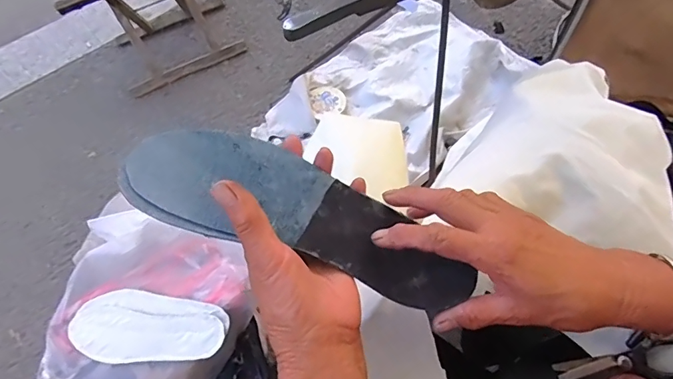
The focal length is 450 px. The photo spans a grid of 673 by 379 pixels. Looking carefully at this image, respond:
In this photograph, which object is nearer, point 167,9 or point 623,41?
point 623,41

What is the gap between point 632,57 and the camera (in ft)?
2.869

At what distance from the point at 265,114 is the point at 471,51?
53.0 cm

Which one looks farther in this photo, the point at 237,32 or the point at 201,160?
the point at 237,32

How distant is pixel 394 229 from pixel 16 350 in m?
0.944

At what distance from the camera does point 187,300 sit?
0.770m

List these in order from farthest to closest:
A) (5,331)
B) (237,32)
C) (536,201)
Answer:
(237,32)
(5,331)
(536,201)

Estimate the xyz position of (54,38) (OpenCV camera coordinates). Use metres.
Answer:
(-0.883, -0.477, 1.438)

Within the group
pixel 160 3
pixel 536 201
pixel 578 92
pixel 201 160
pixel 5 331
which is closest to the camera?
pixel 201 160

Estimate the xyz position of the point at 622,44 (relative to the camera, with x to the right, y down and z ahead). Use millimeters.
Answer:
(565, -287, 856)

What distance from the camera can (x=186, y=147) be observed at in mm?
336

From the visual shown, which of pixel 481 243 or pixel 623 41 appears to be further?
pixel 623 41

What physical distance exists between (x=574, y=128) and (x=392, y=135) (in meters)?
0.195

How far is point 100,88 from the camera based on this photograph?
126.3 centimetres

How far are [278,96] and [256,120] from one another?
9.1 cm

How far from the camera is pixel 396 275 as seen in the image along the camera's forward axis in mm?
330

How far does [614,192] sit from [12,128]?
1.395 meters

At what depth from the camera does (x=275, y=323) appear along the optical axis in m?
0.283

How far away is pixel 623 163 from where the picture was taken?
18.52 inches

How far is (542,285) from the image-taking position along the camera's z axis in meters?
0.288

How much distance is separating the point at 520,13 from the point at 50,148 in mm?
1274

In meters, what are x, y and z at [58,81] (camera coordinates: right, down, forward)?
(-0.792, -0.310, 1.311)

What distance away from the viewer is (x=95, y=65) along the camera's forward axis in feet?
4.342
